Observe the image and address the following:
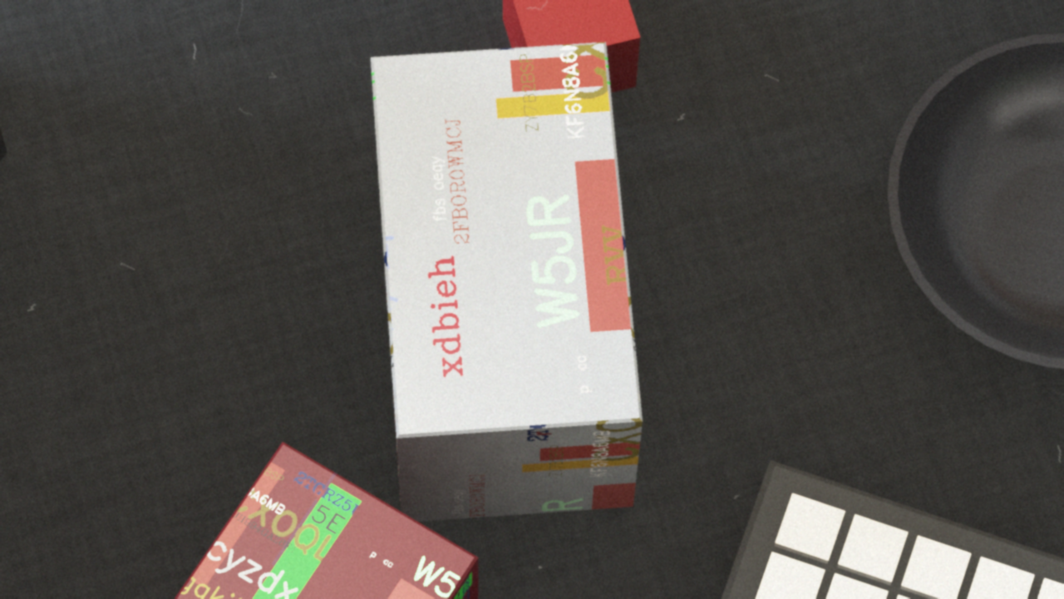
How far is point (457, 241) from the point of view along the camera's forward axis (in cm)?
104.1

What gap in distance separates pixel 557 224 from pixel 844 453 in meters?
0.12

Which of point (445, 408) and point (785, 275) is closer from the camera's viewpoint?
point (445, 408)

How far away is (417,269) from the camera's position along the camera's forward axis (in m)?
1.04

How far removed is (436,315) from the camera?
1.03 metres

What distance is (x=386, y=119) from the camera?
105.5 cm

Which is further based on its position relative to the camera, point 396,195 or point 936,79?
point 936,79

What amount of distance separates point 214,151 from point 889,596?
9.75 inches

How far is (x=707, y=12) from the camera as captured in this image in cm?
115.0

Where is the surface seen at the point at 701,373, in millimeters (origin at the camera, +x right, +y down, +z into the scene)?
(50, 22, 1103)

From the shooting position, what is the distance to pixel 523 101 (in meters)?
1.06

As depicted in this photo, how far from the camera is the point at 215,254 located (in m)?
1.12

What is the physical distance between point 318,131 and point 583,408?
0.16 metres

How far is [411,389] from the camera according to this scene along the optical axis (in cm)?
102.3

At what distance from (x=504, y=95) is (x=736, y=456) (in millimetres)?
129

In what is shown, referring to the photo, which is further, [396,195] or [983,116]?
[983,116]

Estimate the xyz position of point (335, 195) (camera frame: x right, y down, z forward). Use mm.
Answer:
(-60, -32, 1124)
